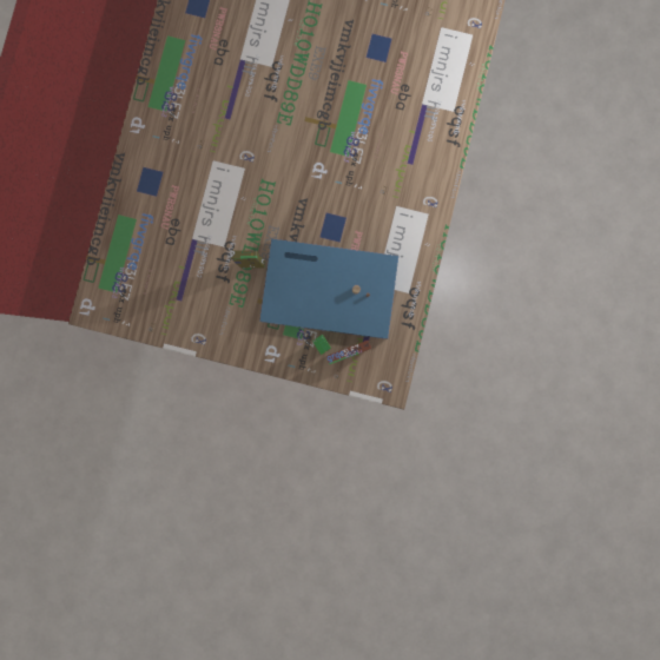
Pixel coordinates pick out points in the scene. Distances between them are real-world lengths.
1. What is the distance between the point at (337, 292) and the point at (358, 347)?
10cm.
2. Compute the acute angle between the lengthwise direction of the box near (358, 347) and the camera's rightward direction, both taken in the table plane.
21°.
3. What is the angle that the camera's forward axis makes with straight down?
3°.
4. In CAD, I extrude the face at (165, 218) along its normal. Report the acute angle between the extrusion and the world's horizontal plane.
90°.
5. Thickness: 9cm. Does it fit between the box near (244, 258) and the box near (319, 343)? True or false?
True.
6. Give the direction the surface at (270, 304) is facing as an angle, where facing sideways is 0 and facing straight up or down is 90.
90°.
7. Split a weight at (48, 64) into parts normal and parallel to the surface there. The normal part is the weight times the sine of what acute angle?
0°.
